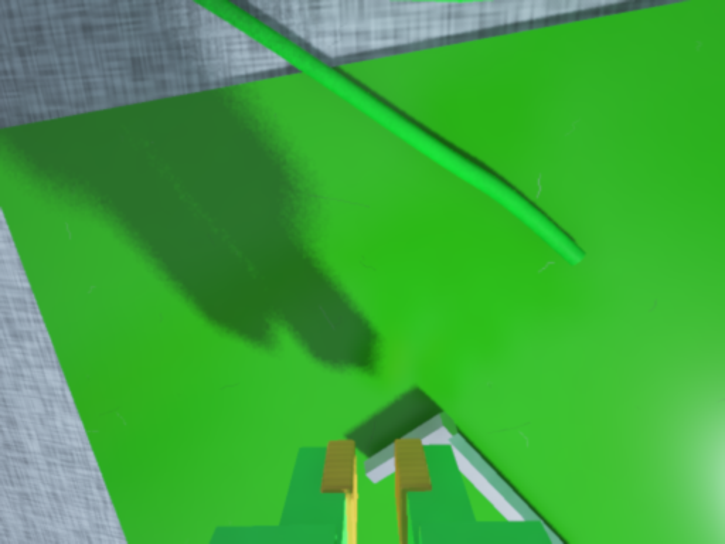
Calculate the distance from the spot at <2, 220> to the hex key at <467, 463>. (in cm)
18.1
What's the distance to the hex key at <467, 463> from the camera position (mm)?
131
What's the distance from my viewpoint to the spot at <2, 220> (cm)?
15.6
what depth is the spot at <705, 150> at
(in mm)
98
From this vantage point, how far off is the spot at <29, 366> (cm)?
17.8
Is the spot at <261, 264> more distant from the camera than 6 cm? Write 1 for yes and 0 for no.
1
